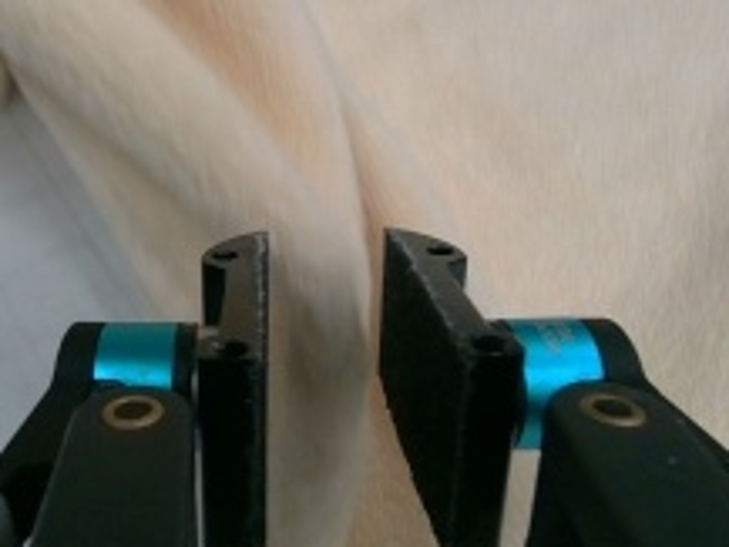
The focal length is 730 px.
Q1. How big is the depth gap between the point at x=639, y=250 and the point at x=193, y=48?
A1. 52 mm

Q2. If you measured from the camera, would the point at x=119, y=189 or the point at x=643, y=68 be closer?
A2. the point at x=119, y=189

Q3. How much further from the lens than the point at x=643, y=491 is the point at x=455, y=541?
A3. 23 mm

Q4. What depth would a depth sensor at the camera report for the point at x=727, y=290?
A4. 177 mm

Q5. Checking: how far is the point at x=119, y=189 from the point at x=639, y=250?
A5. 119 mm

